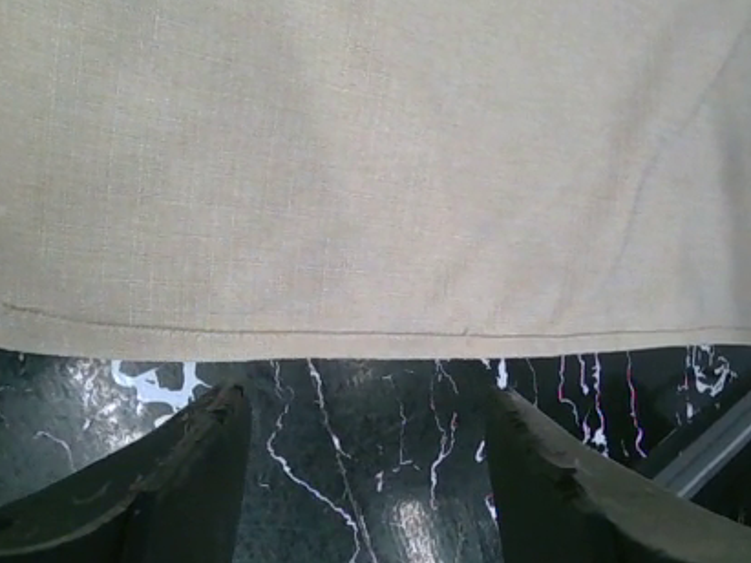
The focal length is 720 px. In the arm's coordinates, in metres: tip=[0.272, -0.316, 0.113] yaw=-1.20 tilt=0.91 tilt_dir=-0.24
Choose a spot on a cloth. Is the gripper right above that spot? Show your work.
Cloth: pixel (302, 110)
Where the gripper would land: (188, 328)
Gap right in the image ≈ 0.041 m
Gap up in the image ≈ 0.071 m
Image right, in the arm's axes = (cos(yaw), sin(yaw)) = (cos(-1.20), sin(-1.20)) = (0.362, -0.932)
Image up, in the arm's axes = (-sin(yaw), cos(yaw)) = (0.932, 0.362)
Move = gap right × image right + gap up × image up = 0.041 × (0.362, -0.932) + 0.071 × (0.932, 0.362) = (0.081, -0.013) m
Target = tip + move = (0.272, -0.316) + (0.081, -0.013) = (0.353, -0.329) m
Distance to move = √(0.081² + (-0.013)²) = 0.082 m
Lined up (within 0.02 m)? 0.082 ≥ 0.02, so no
